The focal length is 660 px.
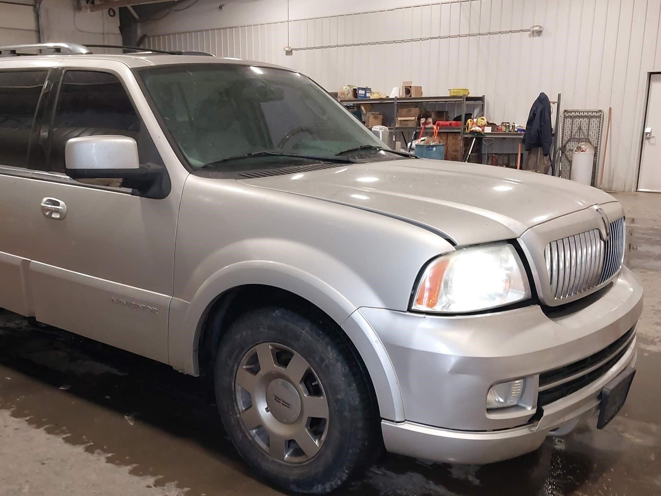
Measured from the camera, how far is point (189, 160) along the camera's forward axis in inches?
109

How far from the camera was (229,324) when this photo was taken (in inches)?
107

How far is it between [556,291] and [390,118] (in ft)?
44.7

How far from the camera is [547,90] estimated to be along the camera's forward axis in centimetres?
1437

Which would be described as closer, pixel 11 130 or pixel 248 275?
pixel 248 275

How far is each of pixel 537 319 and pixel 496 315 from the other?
17 centimetres

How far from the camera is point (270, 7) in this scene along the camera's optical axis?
18.1 m

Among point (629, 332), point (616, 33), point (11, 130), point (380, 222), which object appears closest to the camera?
point (380, 222)

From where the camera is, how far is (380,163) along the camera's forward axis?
3261 mm

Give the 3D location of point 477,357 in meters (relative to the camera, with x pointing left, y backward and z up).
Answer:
(-0.45, -2.07, -0.34)

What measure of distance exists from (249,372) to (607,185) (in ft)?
43.7

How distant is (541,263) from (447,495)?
1.03 metres

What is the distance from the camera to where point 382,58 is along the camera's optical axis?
16.3m

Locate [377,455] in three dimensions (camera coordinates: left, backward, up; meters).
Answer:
(-0.17, -2.39, -0.76)

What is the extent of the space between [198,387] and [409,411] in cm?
181

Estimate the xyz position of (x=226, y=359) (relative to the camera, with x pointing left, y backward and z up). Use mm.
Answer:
(422, -2618, -450)

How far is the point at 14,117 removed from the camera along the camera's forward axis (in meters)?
3.43

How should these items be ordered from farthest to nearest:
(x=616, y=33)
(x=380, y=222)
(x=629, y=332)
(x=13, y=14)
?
(x=13, y=14) → (x=616, y=33) → (x=629, y=332) → (x=380, y=222)

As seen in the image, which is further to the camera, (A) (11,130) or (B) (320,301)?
(A) (11,130)

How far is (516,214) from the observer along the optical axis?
95.3 inches

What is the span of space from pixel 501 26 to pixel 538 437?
13779 mm

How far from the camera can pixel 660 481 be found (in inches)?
111

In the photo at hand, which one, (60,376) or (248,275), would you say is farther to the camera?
(60,376)
